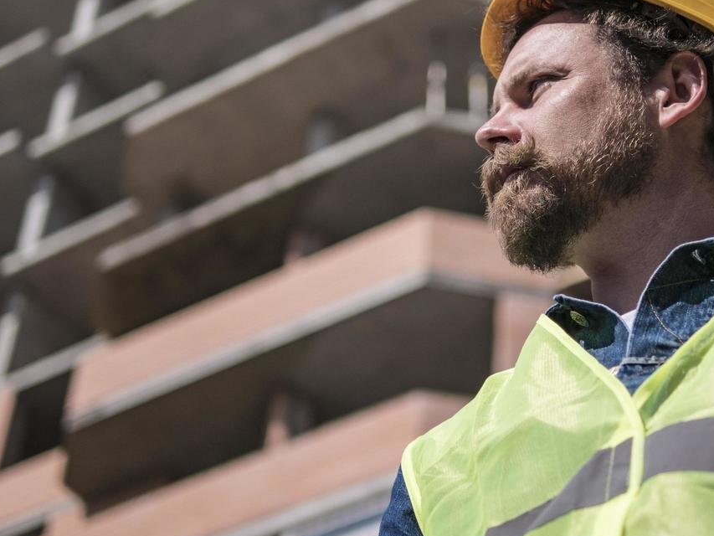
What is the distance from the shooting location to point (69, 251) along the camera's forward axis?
25.3 m

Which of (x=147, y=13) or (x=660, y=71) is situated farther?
(x=147, y=13)

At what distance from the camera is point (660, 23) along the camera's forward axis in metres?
3.24

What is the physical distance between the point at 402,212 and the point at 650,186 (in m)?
17.7

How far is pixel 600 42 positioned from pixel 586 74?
5.1 inches

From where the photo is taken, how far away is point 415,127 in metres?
19.1

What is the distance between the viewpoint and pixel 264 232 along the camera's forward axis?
21.4 m

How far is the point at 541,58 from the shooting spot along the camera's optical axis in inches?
127

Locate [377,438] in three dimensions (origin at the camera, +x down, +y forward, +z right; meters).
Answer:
(1.87, 15.88, 0.23)

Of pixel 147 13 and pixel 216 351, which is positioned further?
pixel 147 13

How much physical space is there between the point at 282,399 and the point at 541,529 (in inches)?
666

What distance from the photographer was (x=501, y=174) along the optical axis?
3086 millimetres

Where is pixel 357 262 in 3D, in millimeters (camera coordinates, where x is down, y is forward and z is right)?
(-68, 17900, 12)

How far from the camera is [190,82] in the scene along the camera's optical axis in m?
26.2

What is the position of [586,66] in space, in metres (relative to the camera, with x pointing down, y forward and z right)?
(-0.45, 3.18, 0.51)

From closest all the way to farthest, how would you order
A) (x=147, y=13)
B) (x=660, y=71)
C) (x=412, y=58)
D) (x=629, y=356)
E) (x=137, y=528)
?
(x=629, y=356) < (x=660, y=71) < (x=137, y=528) < (x=412, y=58) < (x=147, y=13)

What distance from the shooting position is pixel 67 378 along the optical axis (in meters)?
23.5

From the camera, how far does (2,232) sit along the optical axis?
30022 mm

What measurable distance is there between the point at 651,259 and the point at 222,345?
1630 cm

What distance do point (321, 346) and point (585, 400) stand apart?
52.2 ft

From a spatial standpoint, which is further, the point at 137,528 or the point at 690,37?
the point at 137,528

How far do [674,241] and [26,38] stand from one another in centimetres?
2932

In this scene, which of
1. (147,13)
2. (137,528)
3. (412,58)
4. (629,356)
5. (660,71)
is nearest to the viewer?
(629,356)
